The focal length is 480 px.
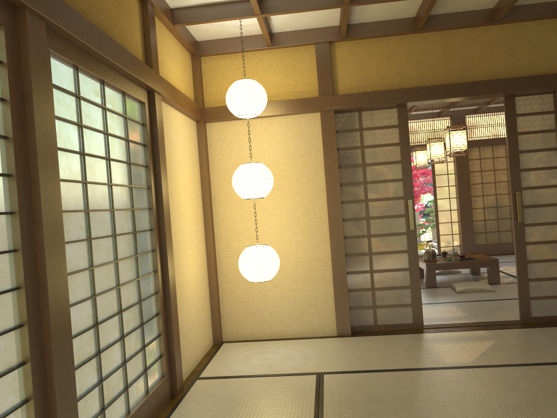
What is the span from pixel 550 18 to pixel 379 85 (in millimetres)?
1686

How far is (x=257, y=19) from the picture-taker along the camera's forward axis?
406 cm

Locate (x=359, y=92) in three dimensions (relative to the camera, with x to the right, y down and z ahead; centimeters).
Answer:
(78, -113, 469)

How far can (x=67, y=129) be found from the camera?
2.40 m

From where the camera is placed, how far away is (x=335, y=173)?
474cm

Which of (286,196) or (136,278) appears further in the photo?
(286,196)

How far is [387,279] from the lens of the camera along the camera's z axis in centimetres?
488

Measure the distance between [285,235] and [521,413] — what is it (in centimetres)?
260

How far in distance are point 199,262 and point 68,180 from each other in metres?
2.30

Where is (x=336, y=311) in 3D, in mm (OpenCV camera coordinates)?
(571, 1005, 4753)

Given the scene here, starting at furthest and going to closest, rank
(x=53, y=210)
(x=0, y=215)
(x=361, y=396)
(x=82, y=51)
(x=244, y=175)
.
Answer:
(x=244, y=175) > (x=361, y=396) > (x=82, y=51) > (x=53, y=210) > (x=0, y=215)

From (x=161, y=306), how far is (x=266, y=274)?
97cm

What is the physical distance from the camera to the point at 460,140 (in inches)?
240

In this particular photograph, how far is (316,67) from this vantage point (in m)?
4.74

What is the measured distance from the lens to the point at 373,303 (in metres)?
4.89

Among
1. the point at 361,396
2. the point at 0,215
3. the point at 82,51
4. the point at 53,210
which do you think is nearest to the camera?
the point at 0,215

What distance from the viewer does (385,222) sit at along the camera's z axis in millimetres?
4871

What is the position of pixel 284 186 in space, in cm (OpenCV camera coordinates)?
(6, -22, 484)

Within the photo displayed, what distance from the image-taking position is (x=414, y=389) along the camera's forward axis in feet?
10.8

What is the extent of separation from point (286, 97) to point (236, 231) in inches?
56.4

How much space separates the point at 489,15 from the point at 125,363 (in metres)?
4.34

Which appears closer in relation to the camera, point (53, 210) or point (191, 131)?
point (53, 210)

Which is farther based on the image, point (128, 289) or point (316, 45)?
point (316, 45)
